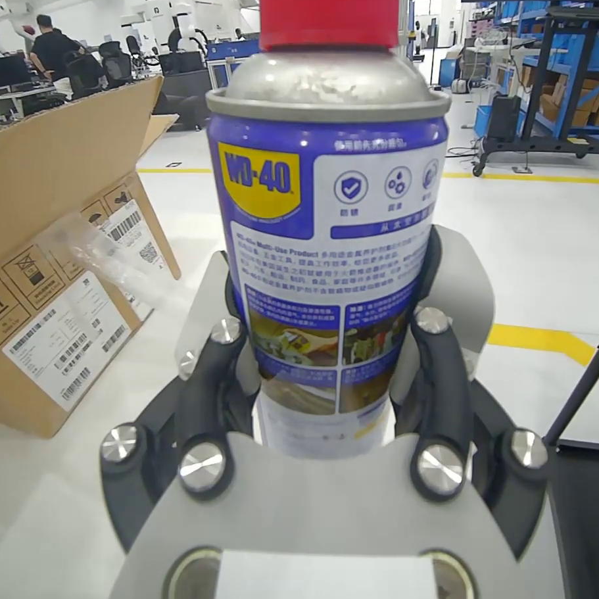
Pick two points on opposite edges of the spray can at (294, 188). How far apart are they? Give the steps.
Actual span ≈ 5.5 cm
Opposite edges: (216, 188), (438, 188)
Span in the image = 438 − 216 = 222 px
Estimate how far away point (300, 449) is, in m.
0.111
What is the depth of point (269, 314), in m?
0.086
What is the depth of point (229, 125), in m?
0.068
